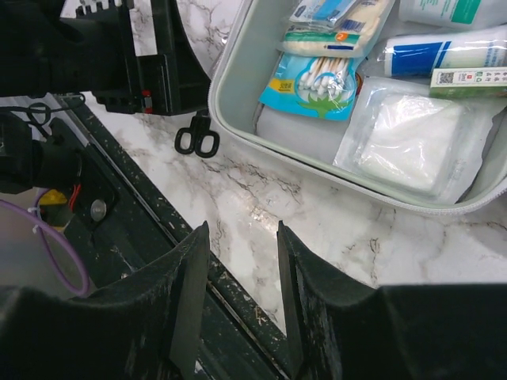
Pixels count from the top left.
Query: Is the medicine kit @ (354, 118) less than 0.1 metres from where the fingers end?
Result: Nope.
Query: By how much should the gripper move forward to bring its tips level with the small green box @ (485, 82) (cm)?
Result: 11.3 centimetres from the fingertips.
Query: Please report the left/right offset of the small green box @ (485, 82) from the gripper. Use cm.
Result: About 16.7 centimetres to the right, I think.
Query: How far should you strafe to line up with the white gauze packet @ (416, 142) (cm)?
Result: That's 13.4 centimetres to the right.
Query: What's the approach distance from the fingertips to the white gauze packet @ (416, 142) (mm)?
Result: Roughly 105 millimetres ahead of the tips.
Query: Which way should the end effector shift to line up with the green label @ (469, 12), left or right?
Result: The green label @ (469, 12)? right.
